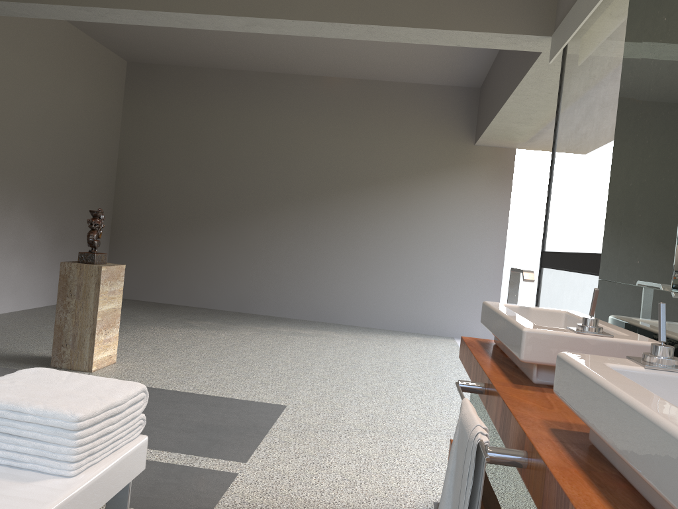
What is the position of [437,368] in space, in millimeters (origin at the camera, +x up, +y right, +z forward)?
(-1043, 854, 5102)

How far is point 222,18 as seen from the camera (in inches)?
143

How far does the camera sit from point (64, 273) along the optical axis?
385 centimetres

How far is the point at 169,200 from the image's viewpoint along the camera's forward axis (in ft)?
24.3

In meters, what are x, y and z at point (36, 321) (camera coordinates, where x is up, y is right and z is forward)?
(-0.67, -2.76, 5.36)

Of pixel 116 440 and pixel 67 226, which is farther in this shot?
pixel 67 226

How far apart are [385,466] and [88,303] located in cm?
225

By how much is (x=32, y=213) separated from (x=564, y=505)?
613 cm

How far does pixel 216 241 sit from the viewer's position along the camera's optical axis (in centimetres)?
735

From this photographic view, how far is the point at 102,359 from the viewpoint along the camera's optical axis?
395 centimetres

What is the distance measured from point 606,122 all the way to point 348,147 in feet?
10.9

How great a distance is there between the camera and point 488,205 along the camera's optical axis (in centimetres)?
700

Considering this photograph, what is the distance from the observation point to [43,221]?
19.9 ft

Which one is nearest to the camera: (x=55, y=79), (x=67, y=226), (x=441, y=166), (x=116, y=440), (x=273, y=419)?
(x=116, y=440)

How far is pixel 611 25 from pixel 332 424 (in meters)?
5.45

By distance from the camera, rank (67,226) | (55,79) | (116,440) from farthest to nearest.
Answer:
(67,226) → (55,79) → (116,440)

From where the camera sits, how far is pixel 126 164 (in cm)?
747

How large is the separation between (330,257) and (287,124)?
1728mm

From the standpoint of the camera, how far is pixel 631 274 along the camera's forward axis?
181 cm

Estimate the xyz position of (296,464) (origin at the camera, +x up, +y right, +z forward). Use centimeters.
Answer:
(-97, -19, 265)

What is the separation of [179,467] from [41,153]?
4.56 m

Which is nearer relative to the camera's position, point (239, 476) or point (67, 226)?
point (239, 476)

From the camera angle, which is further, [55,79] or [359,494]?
[55,79]
